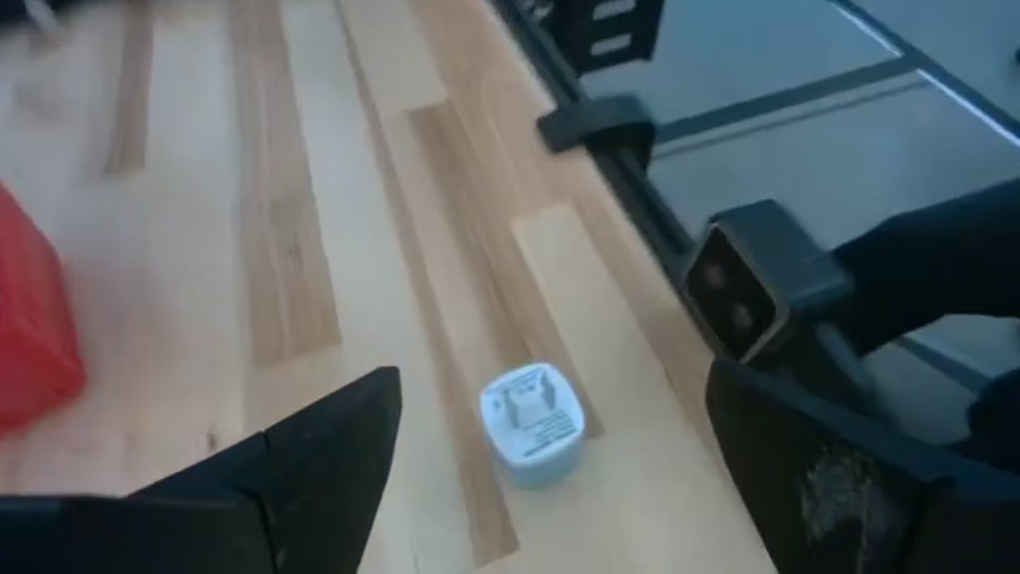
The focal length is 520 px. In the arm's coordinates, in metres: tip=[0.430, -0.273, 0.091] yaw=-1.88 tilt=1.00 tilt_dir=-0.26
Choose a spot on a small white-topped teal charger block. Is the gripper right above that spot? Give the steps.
Small white-topped teal charger block: at (529, 405)
Going straight down, the gripper lands at: (564, 499)
Error right in the picture: about -0.010 m
Error up in the picture: about 0.019 m
Picture right, in the arm's axes = (cos(yaw), sin(yaw)) = (cos(-1.88), sin(-1.88)) = (-0.304, -0.953)
Picture up, in the arm's axes = (-sin(yaw), cos(yaw)) = (0.953, -0.304)
Move = error right * picture right + error up * picture up = -0.010 * (-0.304, -0.953) + 0.019 * (0.953, -0.304) = (0.021, 0.004) m
Goal = tip + move = (0.430, -0.273) + (0.021, 0.004) = (0.451, -0.269) m
Length of the move = sqrt(0.021^2 + 0.004^2) = 0.021 m
Lined up (within 0.02 m)? 0.021 >= 0.02, so no
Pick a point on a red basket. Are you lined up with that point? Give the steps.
Red basket: at (40, 361)
Going straight down, the gripper lands at: (564, 499)
Error right in the picture: about -0.189 m
Error up in the picture: about 0.042 m
Picture right, in the arm's axes = (cos(yaw), sin(yaw)) = (cos(-1.88), sin(-1.88)) = (-0.304, -0.953)
Picture up, in the arm's axes = (-sin(yaw), cos(yaw)) = (0.953, -0.304)
Move = error right * picture right + error up * picture up = -0.189 * (-0.304, -0.953) + 0.042 * (0.953, -0.304) = (0.097, 0.167) m
Goal = tip + move = (0.430, -0.273) + (0.097, 0.167) = (0.527, -0.106) m
Length of the move = sqrt(0.097^2 + 0.167^2) = 0.193 m
Lined up (within 0.02 m)? 0.193 >= 0.02, so no
